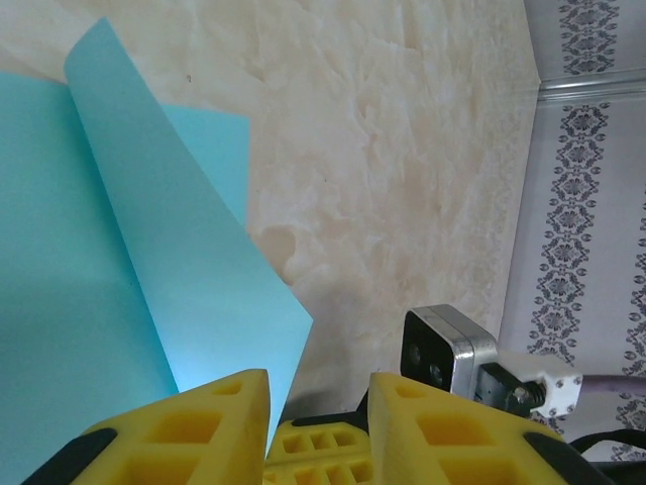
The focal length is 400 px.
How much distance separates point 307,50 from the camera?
18.7 cm

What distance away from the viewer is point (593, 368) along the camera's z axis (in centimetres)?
62.3

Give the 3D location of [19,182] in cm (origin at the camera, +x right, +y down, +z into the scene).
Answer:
(-7.7, -1.7, 10.2)

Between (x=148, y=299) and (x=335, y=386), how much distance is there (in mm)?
152

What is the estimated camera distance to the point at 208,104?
146 mm

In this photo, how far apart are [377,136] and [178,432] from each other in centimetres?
21.5

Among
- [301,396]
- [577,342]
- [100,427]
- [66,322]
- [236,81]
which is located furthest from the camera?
[577,342]

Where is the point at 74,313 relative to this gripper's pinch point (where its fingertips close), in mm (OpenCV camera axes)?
(-72, -14, 23)

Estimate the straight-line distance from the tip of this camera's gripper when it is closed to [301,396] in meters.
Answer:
0.131

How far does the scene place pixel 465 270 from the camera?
446 mm

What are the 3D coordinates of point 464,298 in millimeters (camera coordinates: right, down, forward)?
(172, 61, 459)

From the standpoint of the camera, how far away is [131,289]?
0.130 m

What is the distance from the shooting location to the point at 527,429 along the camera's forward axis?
6.5cm

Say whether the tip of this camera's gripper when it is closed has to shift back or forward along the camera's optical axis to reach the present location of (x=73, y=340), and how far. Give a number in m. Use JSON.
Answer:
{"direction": "forward", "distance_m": 0.023}

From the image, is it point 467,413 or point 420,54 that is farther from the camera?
point 420,54

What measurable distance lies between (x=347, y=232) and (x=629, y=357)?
0.615 meters

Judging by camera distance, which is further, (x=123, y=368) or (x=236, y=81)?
(x=236, y=81)

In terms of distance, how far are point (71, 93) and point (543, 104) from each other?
0.838m

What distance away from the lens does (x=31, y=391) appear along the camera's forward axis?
0.360 ft

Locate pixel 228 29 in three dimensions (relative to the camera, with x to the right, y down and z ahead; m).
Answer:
(-0.033, -0.082, 0.150)

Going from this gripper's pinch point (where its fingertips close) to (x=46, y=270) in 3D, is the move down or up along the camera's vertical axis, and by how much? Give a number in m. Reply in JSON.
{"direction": "up", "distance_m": 0.027}

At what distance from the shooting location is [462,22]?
13.86 inches

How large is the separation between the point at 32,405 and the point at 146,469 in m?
0.075

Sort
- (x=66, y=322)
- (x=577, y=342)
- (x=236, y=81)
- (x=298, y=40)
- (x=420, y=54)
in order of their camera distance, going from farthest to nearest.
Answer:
(x=577, y=342) > (x=420, y=54) > (x=298, y=40) > (x=236, y=81) > (x=66, y=322)

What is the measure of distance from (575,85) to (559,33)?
0.139m

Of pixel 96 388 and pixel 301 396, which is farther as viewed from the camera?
pixel 301 396

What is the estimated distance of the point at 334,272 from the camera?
228 mm
